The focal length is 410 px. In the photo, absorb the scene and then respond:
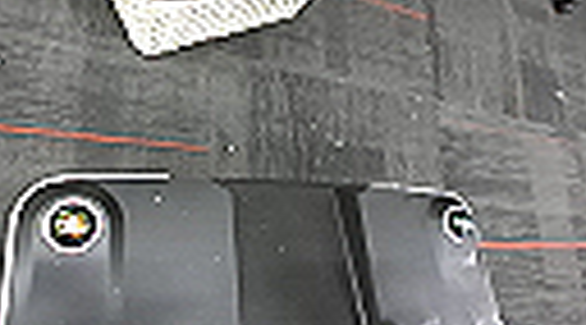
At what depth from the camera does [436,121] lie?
1.111 meters

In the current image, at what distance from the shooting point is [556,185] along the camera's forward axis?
1.305 metres

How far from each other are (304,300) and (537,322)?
912mm

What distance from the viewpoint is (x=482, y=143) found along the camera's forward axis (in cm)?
117.9

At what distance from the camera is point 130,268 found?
0.423 meters

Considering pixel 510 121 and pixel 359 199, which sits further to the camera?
pixel 510 121

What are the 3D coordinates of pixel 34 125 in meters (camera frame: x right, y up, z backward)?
(-0.418, 0.059, -0.646)

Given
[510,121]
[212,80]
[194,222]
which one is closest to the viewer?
[194,222]

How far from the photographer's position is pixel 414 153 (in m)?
1.047

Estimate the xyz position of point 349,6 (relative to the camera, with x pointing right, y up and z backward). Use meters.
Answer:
(0.143, 0.390, -1.056)

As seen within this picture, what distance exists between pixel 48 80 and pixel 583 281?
1.505 m

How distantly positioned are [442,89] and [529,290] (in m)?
0.602

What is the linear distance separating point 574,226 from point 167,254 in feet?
4.371

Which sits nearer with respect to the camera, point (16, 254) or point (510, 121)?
point (16, 254)

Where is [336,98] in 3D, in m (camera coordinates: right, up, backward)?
(0.100, 0.148, -0.968)

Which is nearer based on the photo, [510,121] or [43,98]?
[43,98]

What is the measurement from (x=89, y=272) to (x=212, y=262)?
13.1 cm

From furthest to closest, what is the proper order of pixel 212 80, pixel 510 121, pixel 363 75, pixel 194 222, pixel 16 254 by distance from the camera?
pixel 510 121, pixel 363 75, pixel 212 80, pixel 194 222, pixel 16 254

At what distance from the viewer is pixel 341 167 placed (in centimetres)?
92.9

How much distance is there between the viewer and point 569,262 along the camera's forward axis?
1251 millimetres

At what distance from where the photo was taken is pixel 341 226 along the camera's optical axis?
0.596m

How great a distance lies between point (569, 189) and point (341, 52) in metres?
0.903

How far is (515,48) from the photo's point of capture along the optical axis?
4.479 feet
